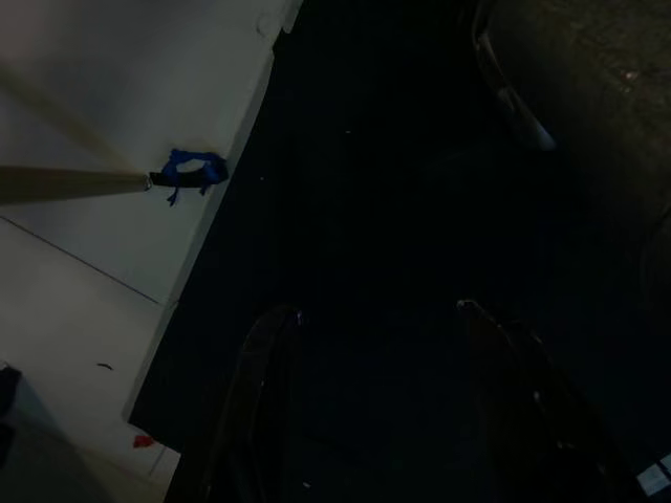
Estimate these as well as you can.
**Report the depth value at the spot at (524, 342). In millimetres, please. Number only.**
84

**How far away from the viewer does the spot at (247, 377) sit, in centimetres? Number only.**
7.8

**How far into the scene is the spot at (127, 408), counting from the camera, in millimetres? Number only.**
734

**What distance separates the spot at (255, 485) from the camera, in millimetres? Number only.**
67

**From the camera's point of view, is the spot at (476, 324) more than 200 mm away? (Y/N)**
N.

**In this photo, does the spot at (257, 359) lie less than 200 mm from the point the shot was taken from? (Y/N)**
Y.

